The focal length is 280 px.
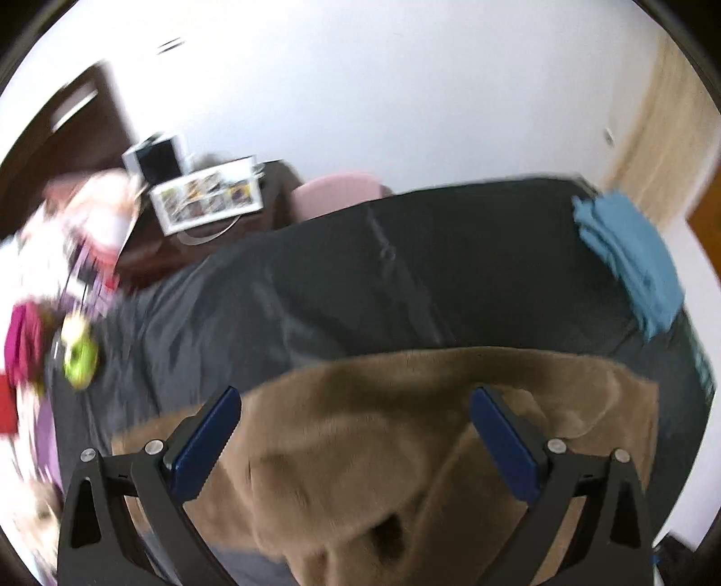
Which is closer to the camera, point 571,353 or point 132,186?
point 571,353

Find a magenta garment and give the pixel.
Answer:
(23, 338)

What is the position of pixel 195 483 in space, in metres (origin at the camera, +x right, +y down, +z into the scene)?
(-0.050, 0.055, 0.064)

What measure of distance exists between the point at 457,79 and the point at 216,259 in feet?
2.615

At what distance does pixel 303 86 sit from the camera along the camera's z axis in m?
0.576

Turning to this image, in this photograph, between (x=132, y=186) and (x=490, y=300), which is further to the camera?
(x=132, y=186)

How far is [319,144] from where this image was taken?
0.747 m

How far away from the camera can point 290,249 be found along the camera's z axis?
1.070 ft

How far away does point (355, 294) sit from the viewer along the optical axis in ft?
0.962

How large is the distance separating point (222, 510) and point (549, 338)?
0.374 metres

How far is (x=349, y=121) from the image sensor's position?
686mm

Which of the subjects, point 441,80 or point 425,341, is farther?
point 441,80

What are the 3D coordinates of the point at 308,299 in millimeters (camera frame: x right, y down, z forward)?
(-51, -10, 292)

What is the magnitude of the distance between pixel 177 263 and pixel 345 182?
0.524 metres

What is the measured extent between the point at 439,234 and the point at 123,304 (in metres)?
0.444

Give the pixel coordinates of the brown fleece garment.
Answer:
(406, 451)

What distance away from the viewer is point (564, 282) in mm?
296

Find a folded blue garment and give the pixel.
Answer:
[631, 266]

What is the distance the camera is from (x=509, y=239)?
0.332 meters

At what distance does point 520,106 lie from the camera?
0.600 m
